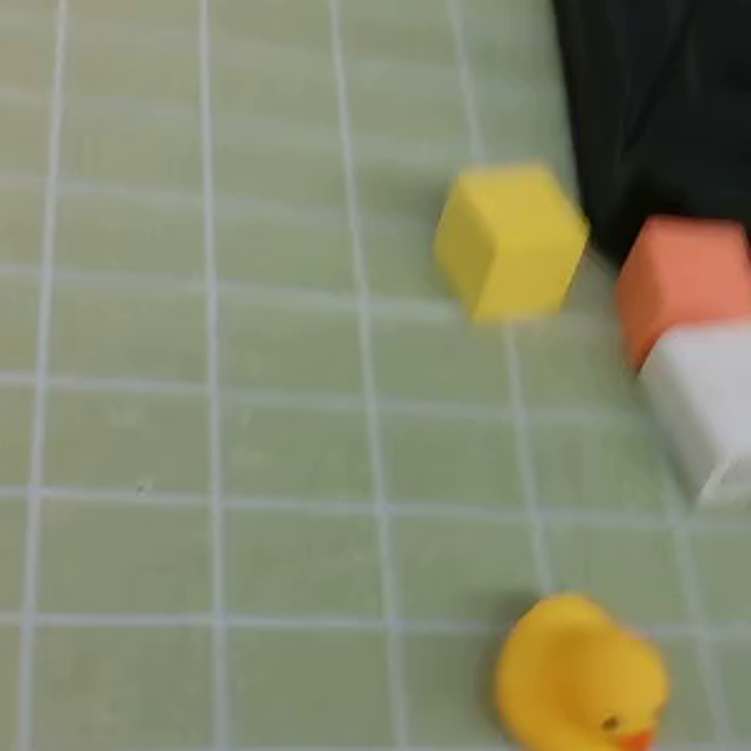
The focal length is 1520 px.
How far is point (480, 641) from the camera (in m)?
0.460
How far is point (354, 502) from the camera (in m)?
0.476
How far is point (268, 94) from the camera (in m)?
0.579
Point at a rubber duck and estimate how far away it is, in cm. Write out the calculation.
Pixel: (580, 686)
Endpoints: (508, 638), (652, 744)
Size in pixels = √((652 − 508)² + (744 − 638)²) = 179 px
Actual size ≈ 5.3 cm
Depth = focal length × actual size ÷ size in pixels = 1520 × 5.3 ÷ 179 = 45.0 cm
